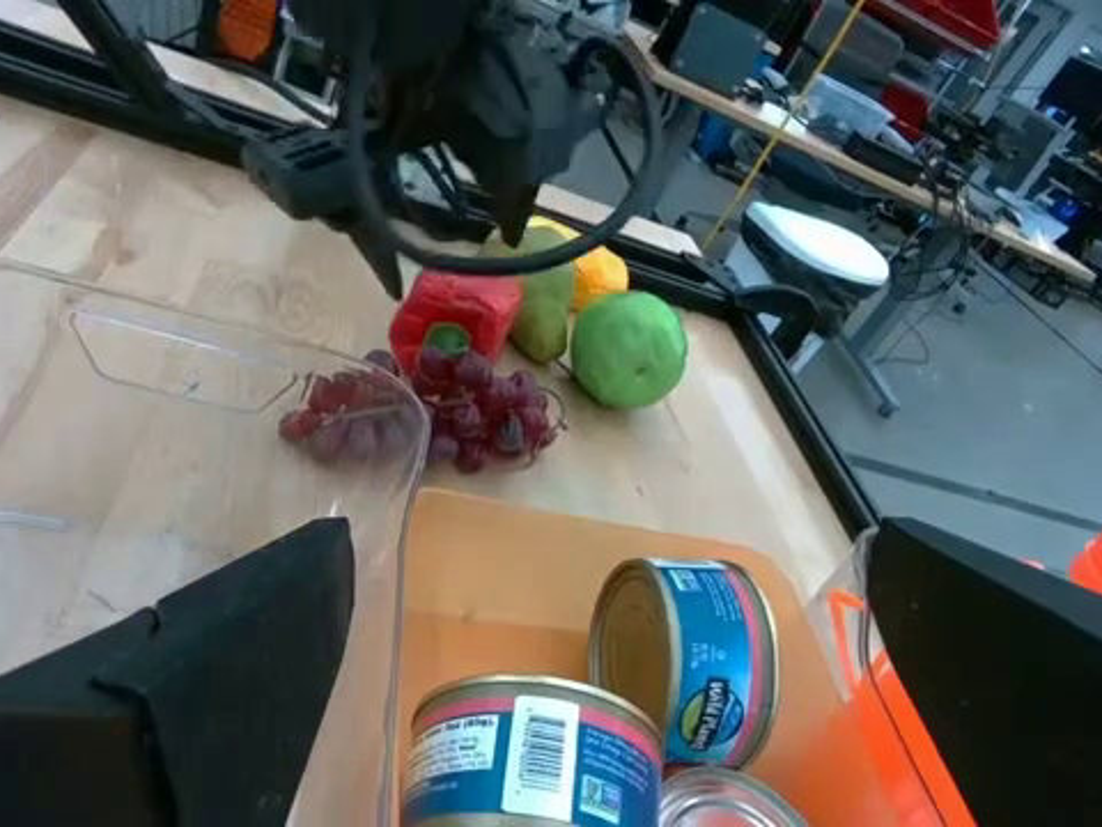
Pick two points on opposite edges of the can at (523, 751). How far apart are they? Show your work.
Physical span ≈ 7.5 cm
Edge pixels: (412, 751), (660, 751)
Apparent span = 660 − 412 = 248 px
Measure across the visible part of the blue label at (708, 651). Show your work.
Physical span ≈ 7.2 cm
Edge pixels: (704, 565), (715, 763)
Apparent span = √((715 − 704)² + (763 − 565)²) = 198 px
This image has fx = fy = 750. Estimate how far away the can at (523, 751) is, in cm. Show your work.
Distance = focal length × physical span ÷ apparent span = 750 × 7.5 ÷ 248 = 22.7 cm
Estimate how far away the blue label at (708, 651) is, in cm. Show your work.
Distance = focal length × physical span ÷ apparent span = 750 × 7.2 ÷ 198 = 27.3 cm
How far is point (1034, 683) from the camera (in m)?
0.074
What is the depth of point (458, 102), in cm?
29.1
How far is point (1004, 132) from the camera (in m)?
3.172
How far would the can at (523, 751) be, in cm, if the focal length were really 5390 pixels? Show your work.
Distance = focal length × physical span ÷ apparent span = 5390 × 7.5 ÷ 248 = 163.0 cm
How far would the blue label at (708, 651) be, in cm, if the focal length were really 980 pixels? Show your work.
Distance = focal length × physical span ÷ apparent span = 980 × 7.2 ÷ 198 = 35.6 cm
